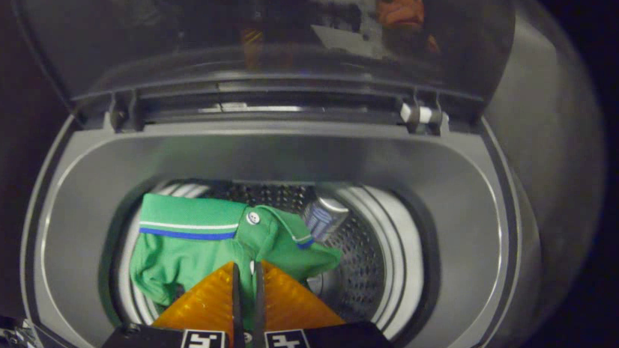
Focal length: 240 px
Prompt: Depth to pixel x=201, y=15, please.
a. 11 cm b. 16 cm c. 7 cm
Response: a.

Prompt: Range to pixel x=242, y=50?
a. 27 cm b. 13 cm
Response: b.

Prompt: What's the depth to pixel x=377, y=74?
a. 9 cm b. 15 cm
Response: b.

